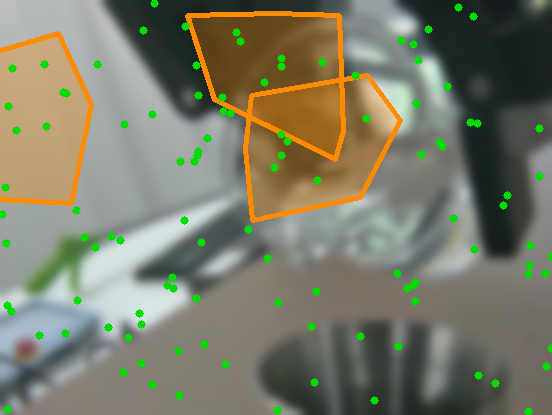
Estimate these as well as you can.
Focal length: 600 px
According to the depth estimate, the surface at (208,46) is 6.5 inches from the camera.
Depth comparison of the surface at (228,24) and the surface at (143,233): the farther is the surface at (143,233).
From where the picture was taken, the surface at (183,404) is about 21.5 inches away.
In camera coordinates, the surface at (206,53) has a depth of 6.5 inches.
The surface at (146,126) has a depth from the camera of 99.8 inches.
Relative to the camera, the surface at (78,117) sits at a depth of 106.0 inches.
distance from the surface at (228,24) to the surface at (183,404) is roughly 18.3 inches
